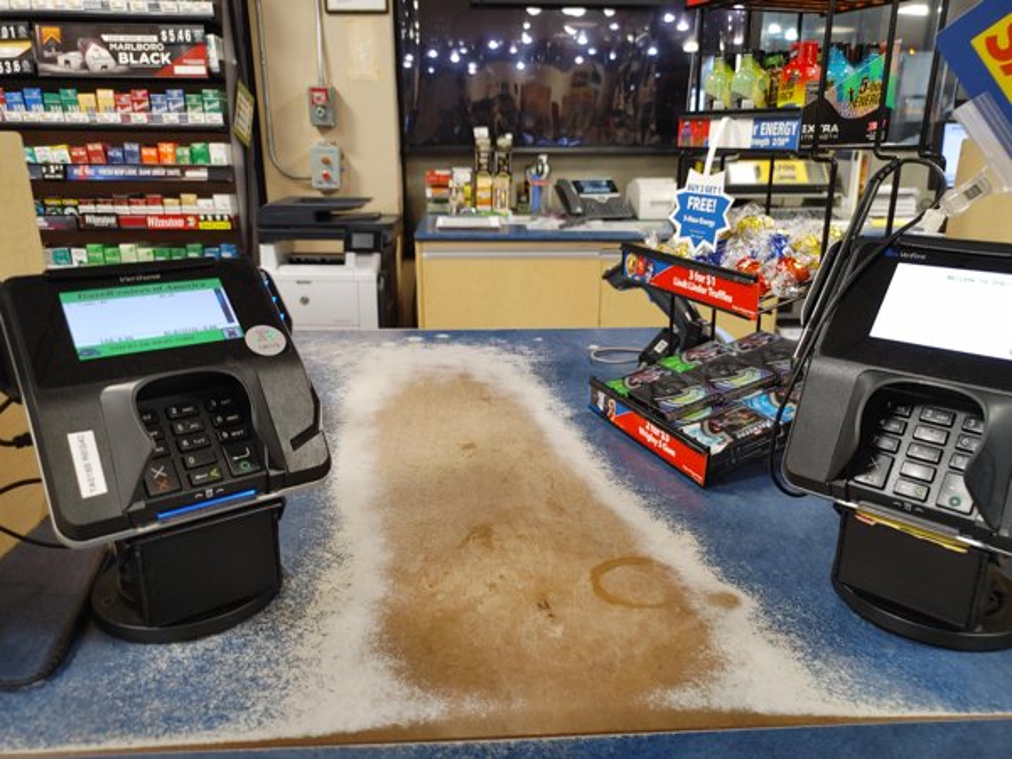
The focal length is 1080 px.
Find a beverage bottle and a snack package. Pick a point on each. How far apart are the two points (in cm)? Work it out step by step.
Beverage bottle: pixel (798, 76), depth ≈ 132.6 cm
Snack package: pixel (729, 429), depth ≈ 107.2 cm
Gap in the image plane ≈ 44.4 cm
Depth gap = 132.6 - 107.2 = 25.4 cm
Total distance = sqrt(gap in the image plane^2 + depth gap^2) = sqrt(44.4^2 + 25.4^2) = 51.2 cm
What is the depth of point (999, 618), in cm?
83.1
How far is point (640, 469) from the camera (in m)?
1.098
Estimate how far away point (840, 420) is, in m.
0.843
